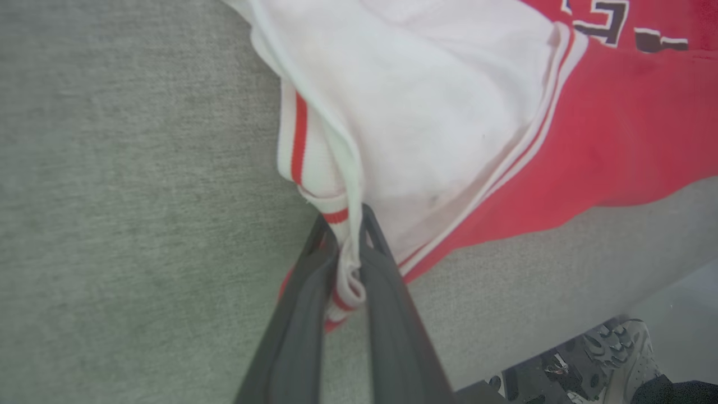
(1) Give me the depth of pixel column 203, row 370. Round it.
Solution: 11 centimetres
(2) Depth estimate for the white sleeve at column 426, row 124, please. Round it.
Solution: 11 centimetres
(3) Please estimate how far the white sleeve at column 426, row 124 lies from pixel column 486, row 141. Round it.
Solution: 3 centimetres
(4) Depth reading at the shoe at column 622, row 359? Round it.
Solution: 47 centimetres
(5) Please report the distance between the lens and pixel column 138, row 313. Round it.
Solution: 10 centimetres
